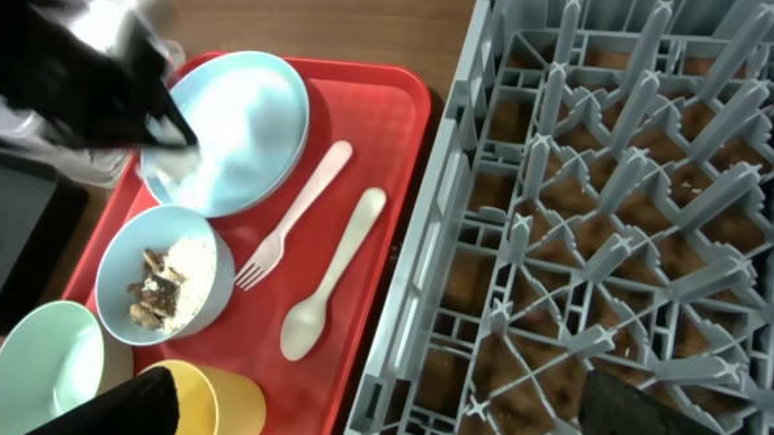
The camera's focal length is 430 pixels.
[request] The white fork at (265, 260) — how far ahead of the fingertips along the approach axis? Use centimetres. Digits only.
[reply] 25.3
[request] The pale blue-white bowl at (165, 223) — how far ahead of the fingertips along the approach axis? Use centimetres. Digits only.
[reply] 27.2
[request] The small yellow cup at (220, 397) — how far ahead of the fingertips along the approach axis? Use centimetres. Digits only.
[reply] 12.6
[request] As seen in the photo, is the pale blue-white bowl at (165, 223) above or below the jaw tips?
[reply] above
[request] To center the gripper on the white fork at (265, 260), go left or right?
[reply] left
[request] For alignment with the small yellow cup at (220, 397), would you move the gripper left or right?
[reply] left
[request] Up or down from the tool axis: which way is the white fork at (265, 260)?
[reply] down
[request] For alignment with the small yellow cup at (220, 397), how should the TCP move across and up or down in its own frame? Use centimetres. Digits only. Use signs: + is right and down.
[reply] (-10.0, 13.3)
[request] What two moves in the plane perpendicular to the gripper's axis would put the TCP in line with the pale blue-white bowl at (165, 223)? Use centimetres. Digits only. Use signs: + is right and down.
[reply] (-19.0, 7.6)
